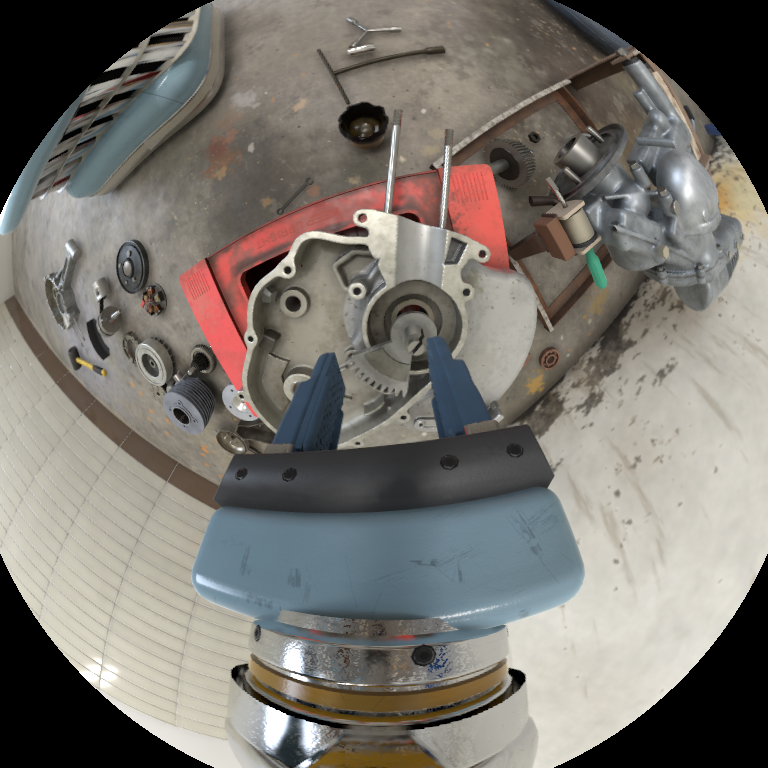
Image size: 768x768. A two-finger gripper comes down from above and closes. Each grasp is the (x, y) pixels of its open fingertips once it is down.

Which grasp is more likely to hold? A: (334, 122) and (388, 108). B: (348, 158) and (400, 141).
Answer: A

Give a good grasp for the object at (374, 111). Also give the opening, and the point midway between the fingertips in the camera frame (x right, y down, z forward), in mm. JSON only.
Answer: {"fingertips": [[341, 140], [392, 130]], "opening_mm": 90, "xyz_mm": [-30, -433, 286]}

